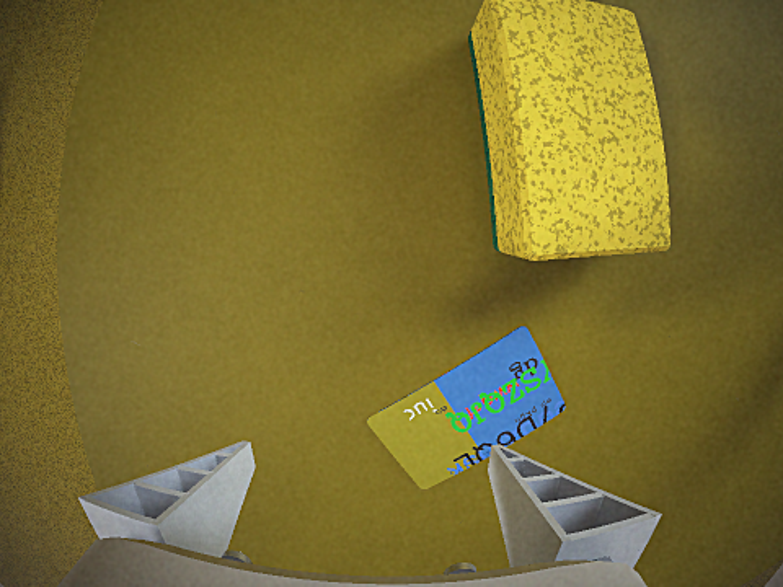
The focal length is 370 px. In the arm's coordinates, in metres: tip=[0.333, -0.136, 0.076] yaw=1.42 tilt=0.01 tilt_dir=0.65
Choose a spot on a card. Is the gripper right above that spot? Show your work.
Card: at (470, 410)
Where the gripper would land: (375, 377)
Error right in the picture ≈ 0.044 m
Error up in the picture ≈ -0.018 m
Picture right, in the arm's axes = (cos(yaw), sin(yaw)) = (cos(1.42), sin(1.42)) = (0.150, 0.989)
Picture up, in the arm's axes = (-sin(yaw), cos(yaw)) = (-0.989, 0.150)
Move = error right · picture right + error up · picture up = 0.044 · (0.150, 0.989) + (-0.018) · (-0.989, 0.150) = (0.024, 0.041) m
Goal = tip + move = (0.333, -0.136) + (0.024, 0.041) = (0.357, -0.095) m
Distance to move = √(0.024² + 0.041²) = 0.048 m
Lined up (within 0.02 m)? 0.048 ≥ 0.02, so no
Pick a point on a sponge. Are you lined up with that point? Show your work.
Sponge: at (568, 131)
Where the gripper would land: (375, 377)
Error right in the picture ≈ 0.065 m
Error up in the picture ≈ 0.100 m
Picture right, in the arm's axes = (cos(yaw), sin(yaw)) = (cos(1.42), sin(1.42)) = (0.150, 0.989)
Picture up, in the arm's axes = (-sin(yaw), cos(yaw)) = (-0.989, 0.150)
Move = error right · picture right + error up · picture up = 0.065 · (0.150, 0.989) + 0.100 · (-0.989, 0.150) = (-0.089, 0.079) m
Goal = tip + move = (0.333, -0.136) + (-0.089, 0.079) = (0.244, -0.057) m
Distance to move = √((-0.089)² + 0.079²) = 0.119 m
Lined up (within 0.02 m)? 0.119 ≥ 0.02, so no
